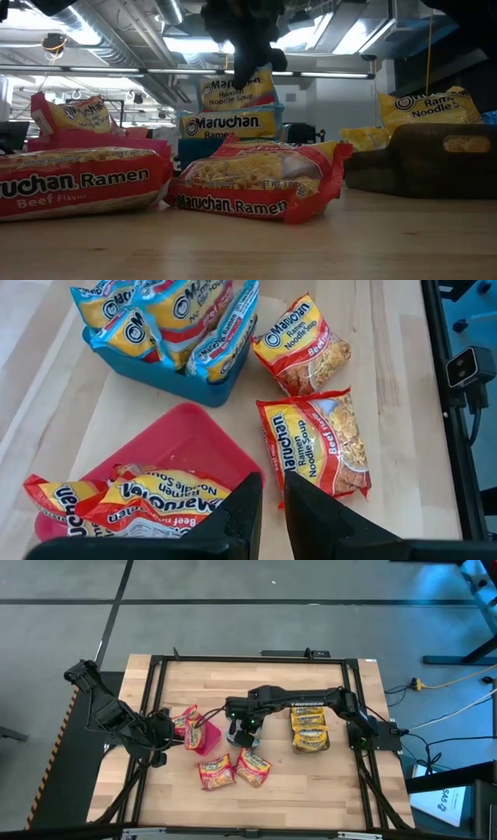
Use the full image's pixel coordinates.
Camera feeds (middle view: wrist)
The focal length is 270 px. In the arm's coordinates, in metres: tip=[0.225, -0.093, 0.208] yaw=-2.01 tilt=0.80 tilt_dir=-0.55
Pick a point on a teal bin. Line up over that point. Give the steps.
Teal bin: at (219, 390)
Where the gripper would land: (235, 534)
Offset right in the picture ≈ -0.024 m
Offset up in the picture ≈ 0.157 m
Picture right, in the arm's axes = (cos(yaw), sin(yaw)) = (cos(-2.01), sin(-2.01)) = (-0.425, -0.905)
Picture up, in the arm's axes = (-sin(yaw), cos(yaw)) = (0.905, -0.425)
Move = offset right × picture right + offset up × picture up = -0.024 × (-0.425, -0.905) + 0.157 × (0.905, -0.425) = (0.152, -0.045) m
New position = tip + move = (0.225, -0.093) + (0.152, -0.045) = (0.377, -0.138) m
Distance to move = √(0.152² + (-0.045)²) = 0.159 m
Lined up before the move (within 0.02 m)? 0.159 ≥ 0.02, so no
